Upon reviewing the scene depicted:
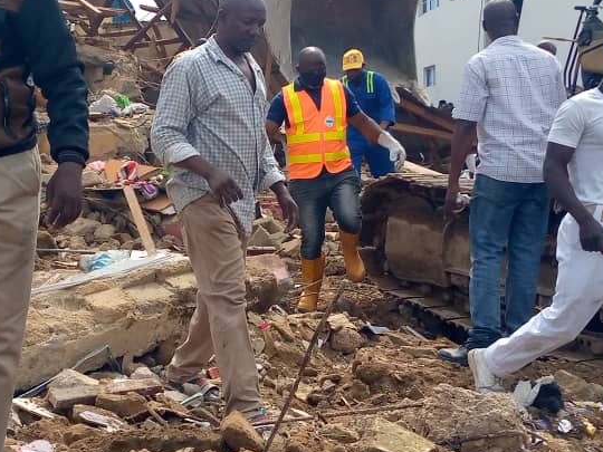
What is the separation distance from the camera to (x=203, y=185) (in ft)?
14.6

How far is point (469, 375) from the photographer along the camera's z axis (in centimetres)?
599

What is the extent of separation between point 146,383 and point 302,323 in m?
2.24

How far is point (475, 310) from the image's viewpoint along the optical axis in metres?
5.97

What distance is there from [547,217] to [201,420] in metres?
2.57

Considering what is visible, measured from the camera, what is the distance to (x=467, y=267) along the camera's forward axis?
778cm

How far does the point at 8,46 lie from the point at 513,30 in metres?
3.74

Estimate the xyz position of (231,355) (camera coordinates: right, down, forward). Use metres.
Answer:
(-0.30, 0.55, 4.39)

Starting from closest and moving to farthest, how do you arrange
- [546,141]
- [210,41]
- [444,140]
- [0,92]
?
1. [0,92]
2. [210,41]
3. [546,141]
4. [444,140]

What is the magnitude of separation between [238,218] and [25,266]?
4.75 feet

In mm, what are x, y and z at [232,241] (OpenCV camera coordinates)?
(-302, 68, 4499)

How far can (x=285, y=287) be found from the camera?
7265 millimetres

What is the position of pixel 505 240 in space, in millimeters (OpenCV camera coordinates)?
(1163, 82, 6074)

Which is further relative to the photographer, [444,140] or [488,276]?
[444,140]

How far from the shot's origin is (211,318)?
176 inches

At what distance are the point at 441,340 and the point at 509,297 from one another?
1259 mm

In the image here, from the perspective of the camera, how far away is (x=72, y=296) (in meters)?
5.80

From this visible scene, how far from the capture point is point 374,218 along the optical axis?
861 centimetres

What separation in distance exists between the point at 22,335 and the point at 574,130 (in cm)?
287

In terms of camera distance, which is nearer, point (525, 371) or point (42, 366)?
point (42, 366)

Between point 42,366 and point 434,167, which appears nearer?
point 42,366

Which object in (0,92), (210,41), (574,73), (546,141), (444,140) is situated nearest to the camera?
(0,92)

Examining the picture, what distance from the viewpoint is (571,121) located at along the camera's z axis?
4.97 meters
